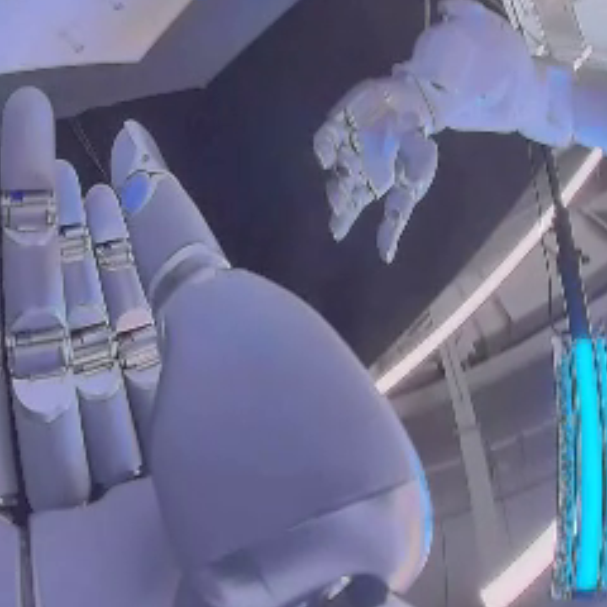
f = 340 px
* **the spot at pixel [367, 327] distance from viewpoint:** 1.40 metres
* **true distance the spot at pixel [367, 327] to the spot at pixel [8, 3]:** 1.37 metres
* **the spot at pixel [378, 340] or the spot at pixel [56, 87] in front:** the spot at pixel [56, 87]
